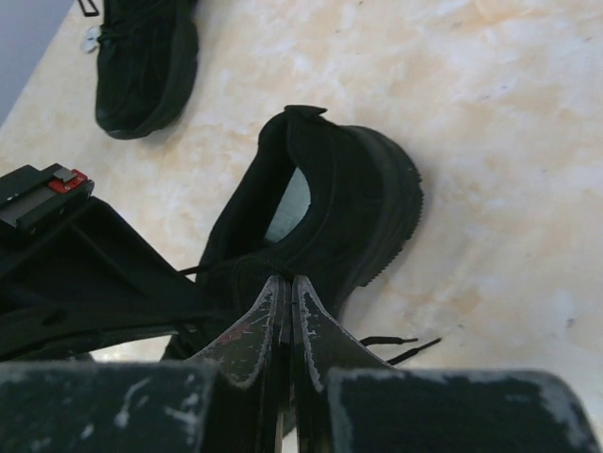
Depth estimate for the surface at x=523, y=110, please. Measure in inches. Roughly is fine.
11 inches.

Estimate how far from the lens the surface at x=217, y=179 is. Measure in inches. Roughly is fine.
15 inches.

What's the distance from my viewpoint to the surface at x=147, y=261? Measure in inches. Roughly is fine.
8 inches.

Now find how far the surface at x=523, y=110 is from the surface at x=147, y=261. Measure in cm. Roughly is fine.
25 centimeters.

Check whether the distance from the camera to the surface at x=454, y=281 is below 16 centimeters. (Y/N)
N.

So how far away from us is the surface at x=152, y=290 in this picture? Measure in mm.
193 millimeters.

